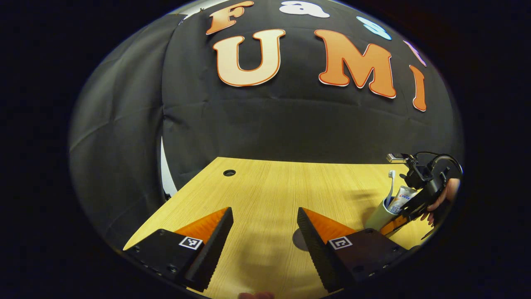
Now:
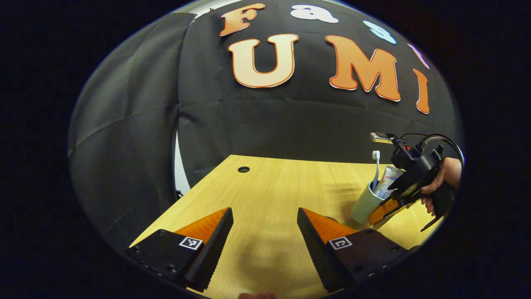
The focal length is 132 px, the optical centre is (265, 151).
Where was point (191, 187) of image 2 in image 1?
[177, 190]
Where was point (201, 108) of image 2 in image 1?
[186, 109]
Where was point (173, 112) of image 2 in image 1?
[157, 114]
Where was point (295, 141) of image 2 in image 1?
[283, 142]
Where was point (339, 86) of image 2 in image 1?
[329, 82]
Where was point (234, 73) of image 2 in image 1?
[218, 72]
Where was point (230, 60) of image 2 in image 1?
[215, 59]
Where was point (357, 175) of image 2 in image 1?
[350, 177]
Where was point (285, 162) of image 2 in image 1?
[273, 164]
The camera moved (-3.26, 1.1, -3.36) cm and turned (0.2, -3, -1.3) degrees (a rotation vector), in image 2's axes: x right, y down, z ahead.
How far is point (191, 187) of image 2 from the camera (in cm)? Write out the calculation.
Match in image 1: (177, 190)
Lens distortion: too large to triangulate
Estimated depth ≈ 76.5 cm
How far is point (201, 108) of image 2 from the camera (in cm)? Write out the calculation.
Match in image 1: (186, 109)
Lens distortion: too large to triangulate
Estimated depth ≈ 62.9 cm
